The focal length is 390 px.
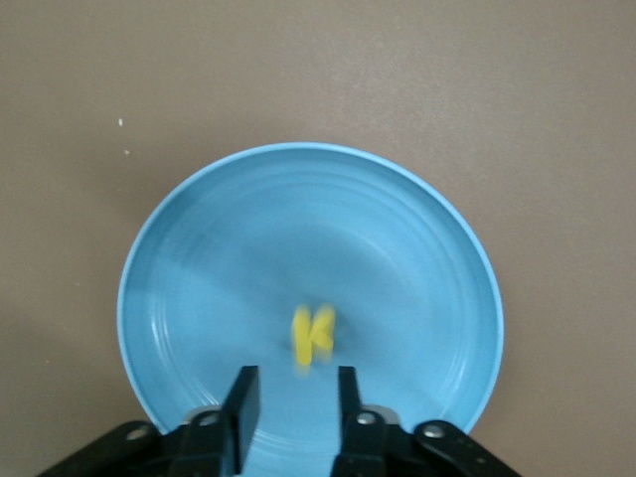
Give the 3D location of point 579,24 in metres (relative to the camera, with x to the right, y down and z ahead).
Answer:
(0.124, -0.104, 0.183)

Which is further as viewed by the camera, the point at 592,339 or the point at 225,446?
the point at 592,339

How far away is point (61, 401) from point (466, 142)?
0.956 ft

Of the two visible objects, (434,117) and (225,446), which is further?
(434,117)

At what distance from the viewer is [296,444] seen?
228 mm

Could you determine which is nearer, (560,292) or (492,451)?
(560,292)

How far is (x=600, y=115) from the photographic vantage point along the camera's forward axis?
190mm

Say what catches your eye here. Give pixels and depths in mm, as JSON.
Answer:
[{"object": "blue plate", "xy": [199, 248], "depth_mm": 208}]

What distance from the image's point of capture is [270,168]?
0.628 ft

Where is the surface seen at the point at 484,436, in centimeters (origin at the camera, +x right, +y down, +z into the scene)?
(9.8, 11.7, 22.9)

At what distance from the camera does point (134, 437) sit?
10.6cm

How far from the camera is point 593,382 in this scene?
0.218 m

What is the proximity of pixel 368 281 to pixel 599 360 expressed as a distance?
139 millimetres

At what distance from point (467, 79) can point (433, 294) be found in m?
0.111

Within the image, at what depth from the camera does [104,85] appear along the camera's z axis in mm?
204

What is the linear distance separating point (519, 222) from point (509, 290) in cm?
3.8

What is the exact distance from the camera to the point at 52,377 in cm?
24.3

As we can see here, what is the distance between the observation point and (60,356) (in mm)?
239
